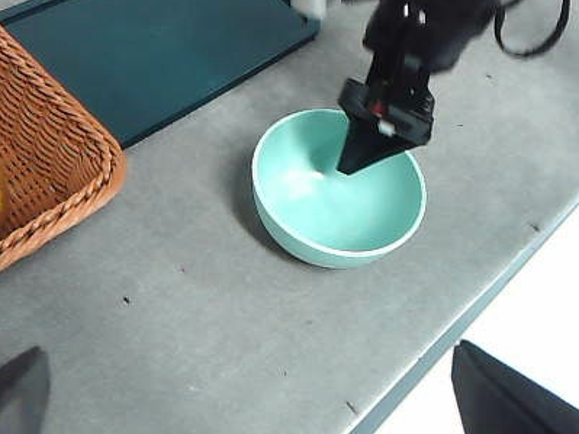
From where the picture was taken, the spot at pixel (109, 362) is about 40 centimetres away.
Relative to the camera, the spot at pixel (277, 183) sits at a depth of 48 centimetres.
The camera is separated from the spot at pixel (80, 305) by 41 centimetres.
From the lens, the spot at pixel (208, 320) is about 43 centimetres away.
The spot at pixel (253, 273) sits 45 centimetres from the camera.
Weighing the spot at pixel (441, 306) against the spot at pixel (55, 421) for camera distance, the nearer is the spot at pixel (55, 421).
A string stretched from the spot at pixel (253, 273) to the spot at pixel (208, 320) would measure 5 centimetres.
